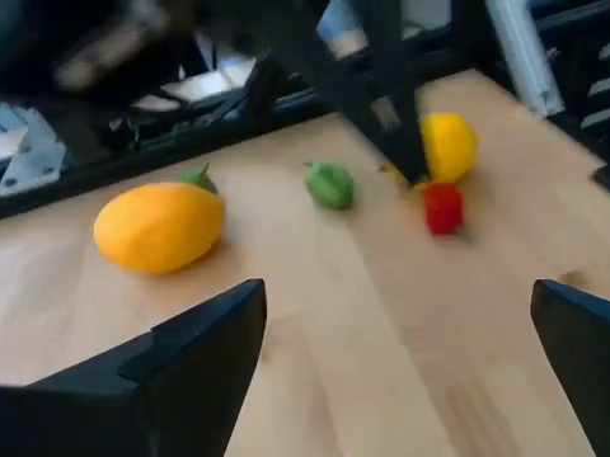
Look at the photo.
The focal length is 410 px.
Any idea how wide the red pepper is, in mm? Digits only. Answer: 23
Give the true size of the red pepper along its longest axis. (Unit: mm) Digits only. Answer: 34
